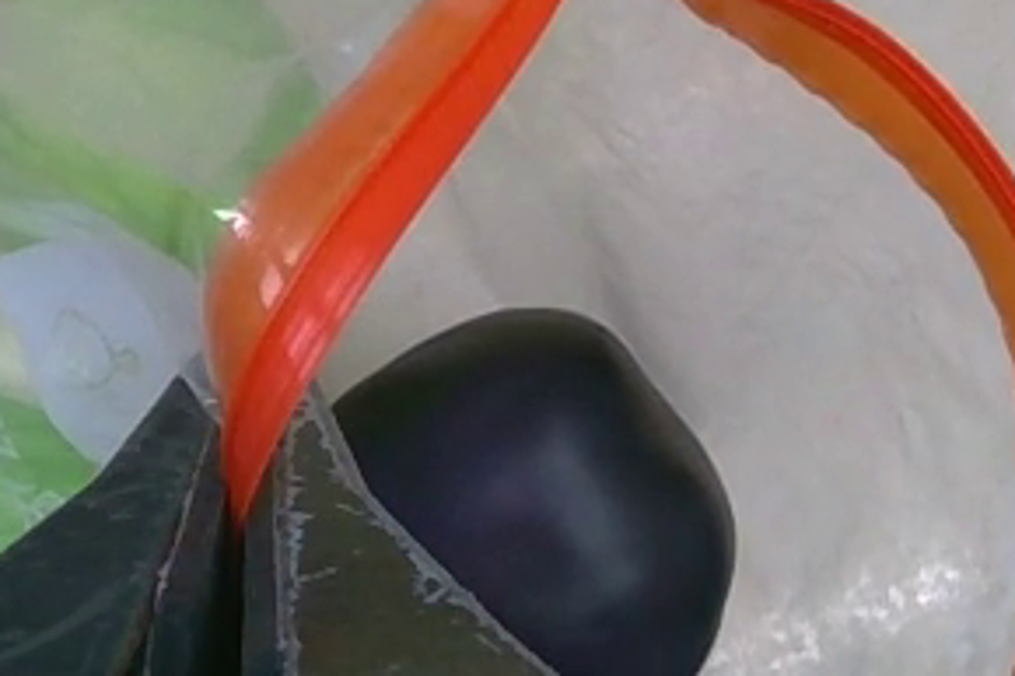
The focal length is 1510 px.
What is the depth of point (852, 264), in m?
0.389
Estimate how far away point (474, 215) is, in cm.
37.6
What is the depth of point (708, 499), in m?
0.261
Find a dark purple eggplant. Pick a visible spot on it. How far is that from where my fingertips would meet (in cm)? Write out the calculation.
Where the fingertips would meet: at (255, 387), depth ≈ 14.8 cm
Dark purple eggplant: at (533, 460), depth ≈ 24.9 cm
Ahead = object depth − fingertip depth = 24.9 − 14.8 = 10.1 cm
Right of the fingertips ≈ 4.1 cm
Down from the fingertips ≈ 2.9 cm
Straight-line distance = √(ahead² + right² + down²) = √(10.1² + 4.1² + 2.9²) = 11.3 cm
